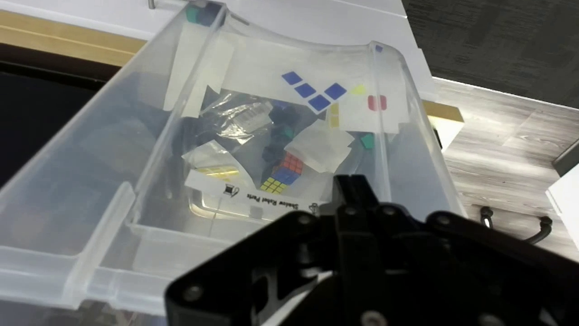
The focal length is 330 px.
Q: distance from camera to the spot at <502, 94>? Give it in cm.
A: around 138.9 centimeters
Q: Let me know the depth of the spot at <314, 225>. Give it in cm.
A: around 11.8 centimeters
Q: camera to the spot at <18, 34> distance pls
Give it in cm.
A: around 41.3 centimeters
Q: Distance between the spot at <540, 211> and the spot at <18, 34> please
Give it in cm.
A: around 237.6 centimeters
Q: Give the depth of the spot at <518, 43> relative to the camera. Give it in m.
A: around 1.222 meters
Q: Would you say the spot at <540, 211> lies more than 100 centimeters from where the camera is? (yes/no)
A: yes
